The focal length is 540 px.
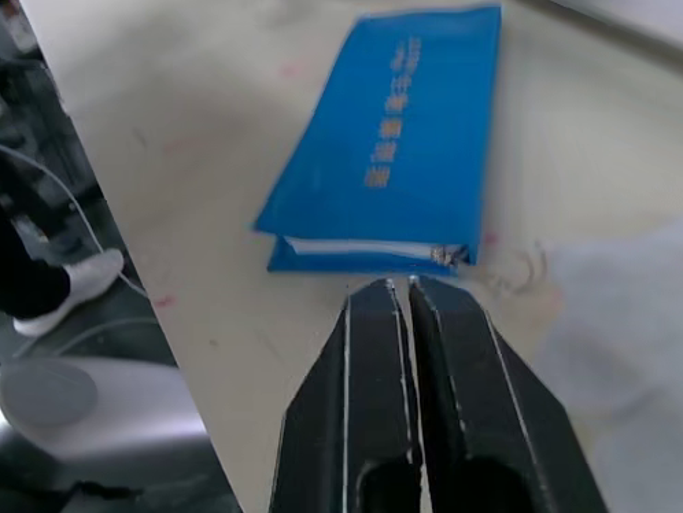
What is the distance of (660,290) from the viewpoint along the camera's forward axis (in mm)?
176

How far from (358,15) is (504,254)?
234 mm

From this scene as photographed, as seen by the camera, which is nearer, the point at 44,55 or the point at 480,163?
the point at 480,163

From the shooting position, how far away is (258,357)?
201mm

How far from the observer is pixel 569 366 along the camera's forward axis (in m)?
0.167

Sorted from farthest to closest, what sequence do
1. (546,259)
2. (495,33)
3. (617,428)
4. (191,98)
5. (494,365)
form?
(191,98), (495,33), (546,259), (617,428), (494,365)

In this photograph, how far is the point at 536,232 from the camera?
207mm

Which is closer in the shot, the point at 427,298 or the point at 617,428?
the point at 427,298

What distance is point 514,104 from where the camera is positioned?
0.859 feet

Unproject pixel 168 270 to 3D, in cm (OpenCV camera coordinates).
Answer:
(-7.9, 0.6, 24.5)

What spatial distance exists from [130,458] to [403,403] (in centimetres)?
39.8

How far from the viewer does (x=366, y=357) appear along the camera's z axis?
0.227ft

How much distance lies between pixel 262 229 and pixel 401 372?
0.477 feet

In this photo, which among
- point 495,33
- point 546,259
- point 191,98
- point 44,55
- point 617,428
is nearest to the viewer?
point 617,428

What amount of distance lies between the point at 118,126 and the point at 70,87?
90mm

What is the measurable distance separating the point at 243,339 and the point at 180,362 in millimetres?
26

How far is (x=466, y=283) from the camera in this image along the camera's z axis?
0.654 ft

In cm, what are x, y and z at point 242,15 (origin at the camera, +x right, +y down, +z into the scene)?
(-7.5, -18.2, 40.7)

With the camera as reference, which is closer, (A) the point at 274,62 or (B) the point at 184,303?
(B) the point at 184,303

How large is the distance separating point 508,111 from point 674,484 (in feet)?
0.589

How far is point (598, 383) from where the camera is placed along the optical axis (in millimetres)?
161

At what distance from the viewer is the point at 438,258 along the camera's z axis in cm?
18.3

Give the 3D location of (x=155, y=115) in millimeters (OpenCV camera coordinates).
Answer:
(-119, -91, 346)
